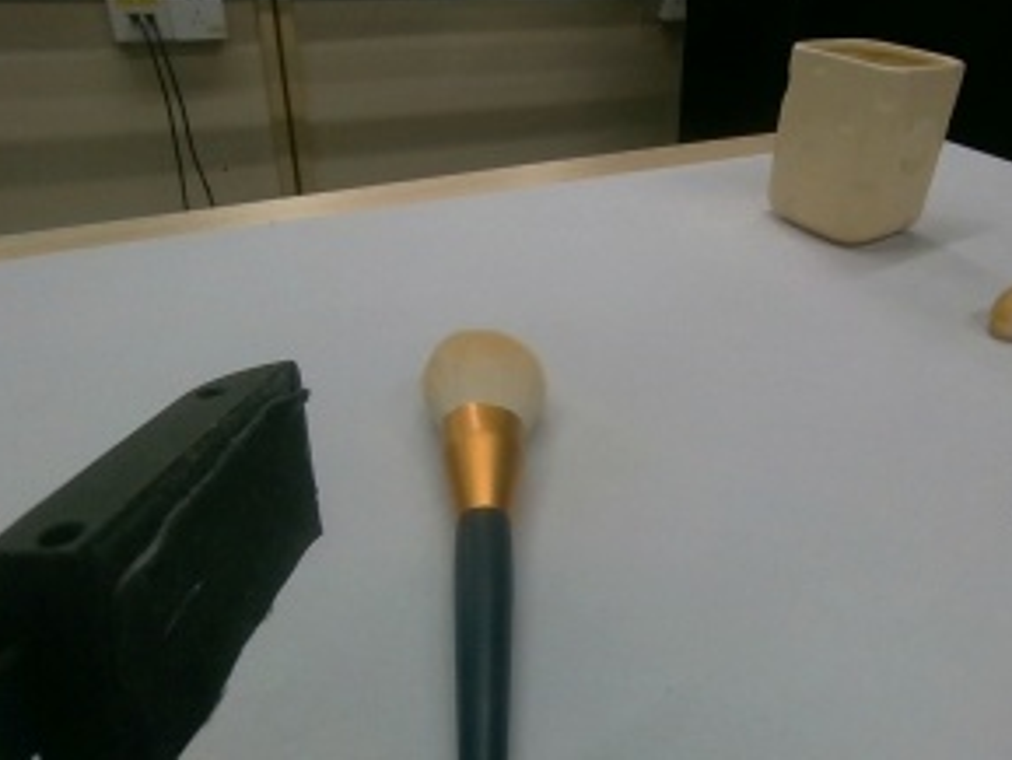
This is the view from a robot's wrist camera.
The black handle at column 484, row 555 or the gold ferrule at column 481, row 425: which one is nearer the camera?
The black handle.
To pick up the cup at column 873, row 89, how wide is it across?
Roughly 9.6 centimeters.
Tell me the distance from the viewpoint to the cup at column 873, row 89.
Roughly 42.1 centimeters.
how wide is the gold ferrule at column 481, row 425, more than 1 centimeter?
Yes.
